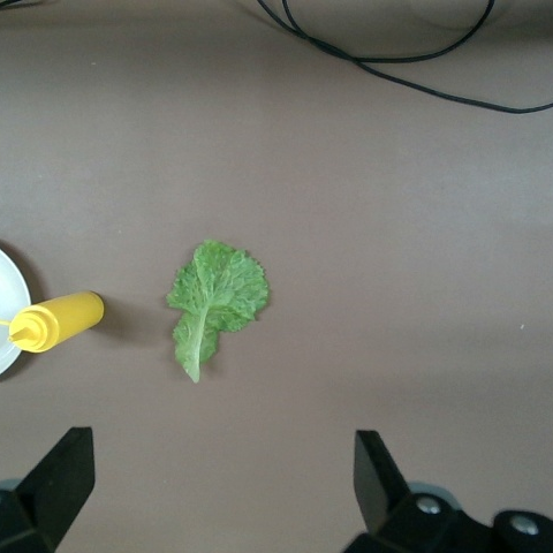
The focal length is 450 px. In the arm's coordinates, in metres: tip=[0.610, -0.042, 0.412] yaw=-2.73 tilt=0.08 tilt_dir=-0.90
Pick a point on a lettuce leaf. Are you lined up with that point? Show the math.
Lettuce leaf: at (220, 290)
Spot straight below the gripper: (252, 313)
Error right in the picture ≈ -0.041 m
Error up in the picture ≈ 0.030 m
Picture right, in the arm's axes = (cos(yaw), sin(yaw)) = (cos(-2.73), sin(-2.73)) = (-0.916, -0.400)
Picture up, in the arm's axes = (-sin(yaw), cos(yaw)) = (0.400, -0.916)
Move = error right · picture right + error up · picture up = -0.041 · (-0.916, -0.400) + 0.030 · (0.400, -0.916) = (0.050, -0.011) m
New position = tip + move = (0.610, -0.042) + (0.050, -0.011) = (0.660, -0.053) m
Length of the move = √(0.050² + (-0.011)²) = 0.051 m
Lined up (within 0.02 m)? 0.051 ≥ 0.02, so no
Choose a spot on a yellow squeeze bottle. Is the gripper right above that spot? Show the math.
Yellow squeeze bottle: at (43, 325)
Spot straight below the gripper: (252, 313)
Error right in the picture ≈ -0.200 m
Error up in the picture ≈ 0.008 m (as if seen from straight overhead; perspective puts the point's pixel below the landing spot)
Picture right, in the arm's axes = (cos(yaw), sin(yaw)) = (cos(-2.73), sin(-2.73)) = (-0.916, -0.400)
Picture up, in the arm's axes = (-sin(yaw), cos(yaw)) = (0.400, -0.916)
Move = error right · picture right + error up · picture up = -0.200 · (-0.916, -0.400) + 0.008 · (0.400, -0.916) = (0.186, 0.073) m
New position = tip + move = (0.610, -0.042) + (0.186, 0.073) = (0.796, 0.031) m
Length of the move = √(0.186² + 0.073²) = 0.200 m
Lined up (within 0.02 m)? 0.200 ≥ 0.02, so no
